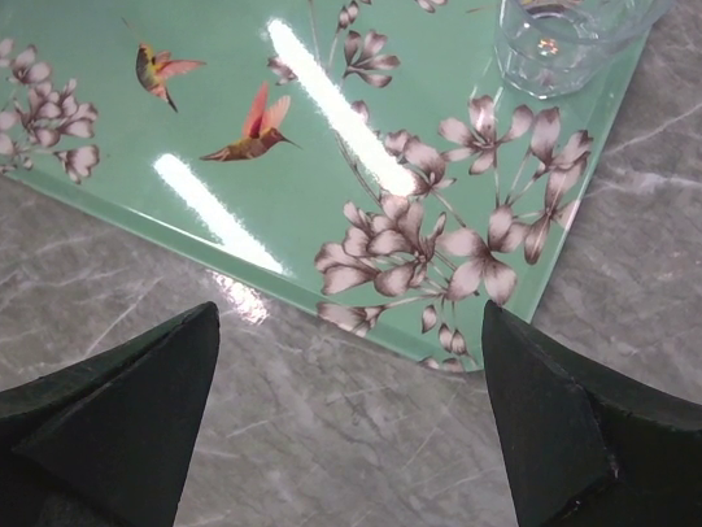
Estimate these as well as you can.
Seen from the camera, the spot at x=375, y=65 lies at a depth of 335 mm.
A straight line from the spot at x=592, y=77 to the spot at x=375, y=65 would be 138 mm long.
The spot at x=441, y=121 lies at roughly 326 mm from the camera.
